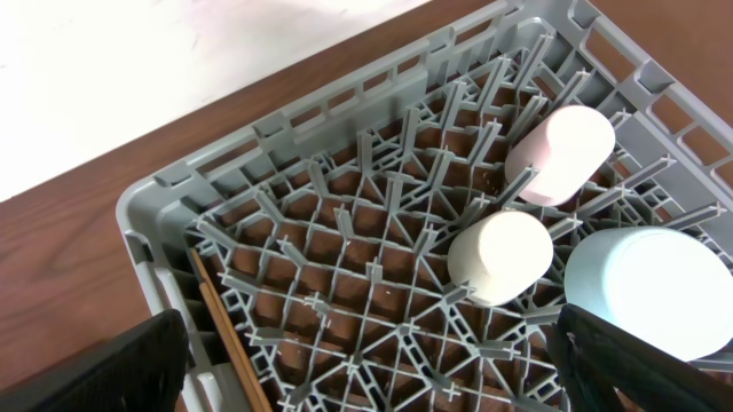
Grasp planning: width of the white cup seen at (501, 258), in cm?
Close to 7.8 cm.

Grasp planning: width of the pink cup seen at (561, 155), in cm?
Close to 6.5 cm.

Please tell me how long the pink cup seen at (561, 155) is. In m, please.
Estimated 0.102 m.

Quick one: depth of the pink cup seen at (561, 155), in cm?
It's about 31.0 cm away.

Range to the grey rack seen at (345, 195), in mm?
The camera is 402 mm from the grey rack seen at (345, 195).

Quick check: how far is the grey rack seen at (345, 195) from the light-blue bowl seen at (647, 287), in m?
That's roughly 0.274 m.

